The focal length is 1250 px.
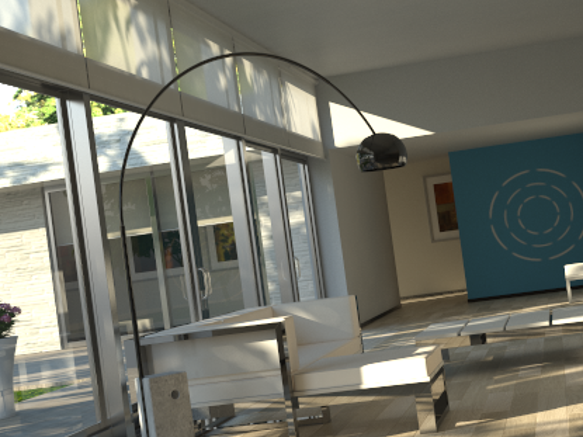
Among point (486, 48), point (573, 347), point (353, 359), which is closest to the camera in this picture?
point (353, 359)

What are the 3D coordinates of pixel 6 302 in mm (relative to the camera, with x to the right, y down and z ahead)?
(-1425, 422, 6280)

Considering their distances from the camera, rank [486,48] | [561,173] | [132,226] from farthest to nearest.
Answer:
1. [561,173]
2. [486,48]
3. [132,226]

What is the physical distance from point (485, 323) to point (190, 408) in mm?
3441

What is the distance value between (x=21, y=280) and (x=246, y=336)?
1.21 metres

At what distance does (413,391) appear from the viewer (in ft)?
20.1

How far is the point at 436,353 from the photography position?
6.59 m

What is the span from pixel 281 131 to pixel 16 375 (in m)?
6.69

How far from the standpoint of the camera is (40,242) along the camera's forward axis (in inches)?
267

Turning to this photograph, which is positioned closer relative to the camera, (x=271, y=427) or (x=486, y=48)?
(x=271, y=427)

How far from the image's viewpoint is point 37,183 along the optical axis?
6862 millimetres

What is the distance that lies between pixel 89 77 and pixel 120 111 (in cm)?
69

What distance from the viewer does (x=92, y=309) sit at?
7.34 m

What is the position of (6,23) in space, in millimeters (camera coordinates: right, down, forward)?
(-1442, -988, 6366)

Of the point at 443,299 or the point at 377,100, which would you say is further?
the point at 443,299

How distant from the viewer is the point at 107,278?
7327 millimetres

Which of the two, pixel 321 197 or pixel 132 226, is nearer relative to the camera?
pixel 132 226

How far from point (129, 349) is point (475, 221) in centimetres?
1198

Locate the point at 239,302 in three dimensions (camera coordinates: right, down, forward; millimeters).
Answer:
(-429, 700, 10351)

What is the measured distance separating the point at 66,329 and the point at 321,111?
8.28 m

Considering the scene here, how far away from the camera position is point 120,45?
26.4 ft

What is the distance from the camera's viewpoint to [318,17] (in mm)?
11096

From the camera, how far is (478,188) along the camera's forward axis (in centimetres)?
1789
